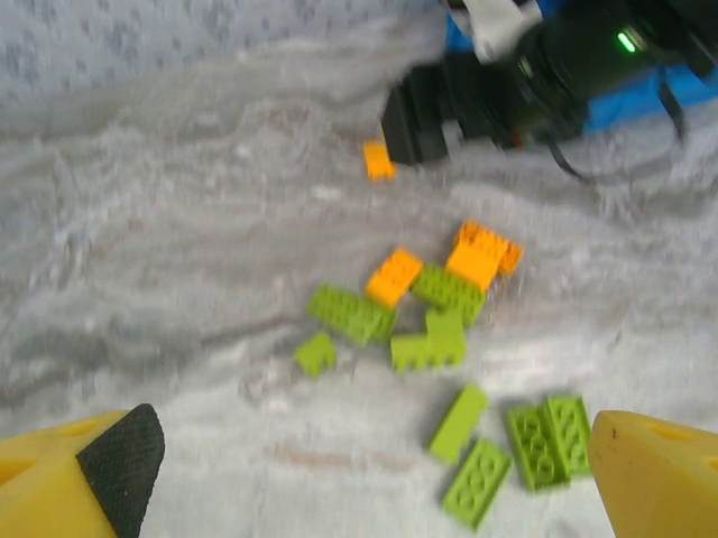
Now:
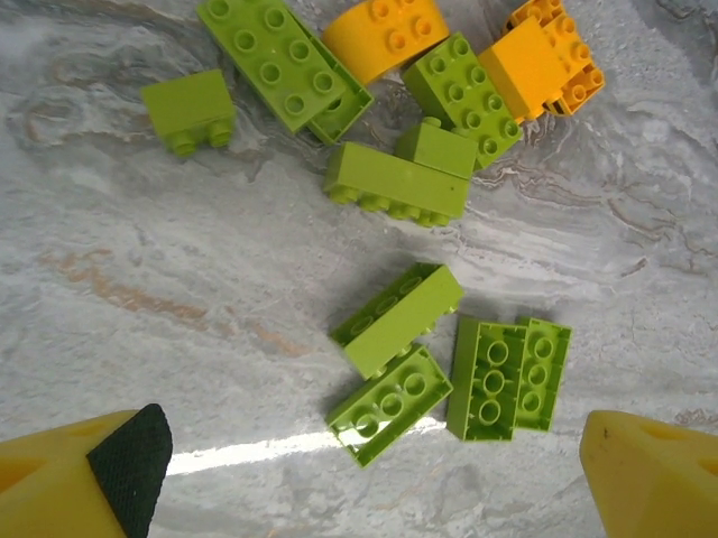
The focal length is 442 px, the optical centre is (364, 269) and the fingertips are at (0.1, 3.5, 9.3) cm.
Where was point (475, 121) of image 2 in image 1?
[455, 300]
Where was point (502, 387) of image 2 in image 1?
[546, 446]
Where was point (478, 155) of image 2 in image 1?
[464, 316]
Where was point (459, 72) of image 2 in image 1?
[436, 280]
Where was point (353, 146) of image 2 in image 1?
[395, 337]
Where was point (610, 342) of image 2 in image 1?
[627, 395]
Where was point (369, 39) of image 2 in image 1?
[384, 286]
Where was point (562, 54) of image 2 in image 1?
[489, 248]
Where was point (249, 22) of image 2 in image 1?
[329, 303]
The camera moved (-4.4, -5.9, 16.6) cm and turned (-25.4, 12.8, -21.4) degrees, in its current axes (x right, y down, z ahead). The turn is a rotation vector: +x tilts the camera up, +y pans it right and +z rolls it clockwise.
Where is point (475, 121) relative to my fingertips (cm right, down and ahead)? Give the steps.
Match in image 1: (455, 300)
Lens distortion: small
Without the rotation = (455, 300) rotated by (25.4, -12.8, 21.4) degrees = (378, 116)
Shift in x = 378 - 475 = -97 px
Pixels from centre = 378 - 364 = 14 px
Depth = (focal length * move right - pixels from centre * move ahead) / shift = (442 * (-4.4) - 14 * 16.6) / (-97) = (-1944.8 - 232.4) / (-97) = -2177.2 / (-97) = 22.4 cm
Right of the camera = (x - centre x) * depth / focal length = (475 - 364) * 22.4 / 442 = 5.6 cm
Down from the camera = (y - centre y) * depth / focal length = (121 - 269) * 22.4 / 442 = -7.5 cm
From the fingertips = (right, down, depth) - fingertips = (5.6, -7.5, 22.4) - (0.1, 3.5, 9.3) = (5.5, -11.0, 13.1) cm
Between the fingers? no
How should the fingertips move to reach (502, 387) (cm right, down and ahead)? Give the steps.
Match in image 1: (546, 446)
Lens distortion: small
Without the rotation = (546, 446) rotated by (25.4, -12.8, 21.4) degrees = (397, 271)
Shift in y = 271 - 387 = -116 px
Pixels from centre = 271 - 269 = 2 px
Depth = (focal length * move down - pixels from centre * move ahead) / shift = (442 * (-5.9) - 2 * 16.6) / (-116) = (-2607.8 - 33.2) / (-116) = -2641 / (-116) = 22.8 cm
Right of the camera = (x - centre x) * depth / focal length = (502 - 364) * 22.8 / 442 = 7.1 cm
Down from the camera = (y - centre y) * depth / focal length = (387 - 269) * 22.8 / 442 = 6.1 cm
From the fingertips = (right, down, depth) - fingertips = (7.1, 6.1, 22.8) - (0.1, 3.5, 9.3) = (7.0, 2.6, 13.5) cm
Between the fingers? no
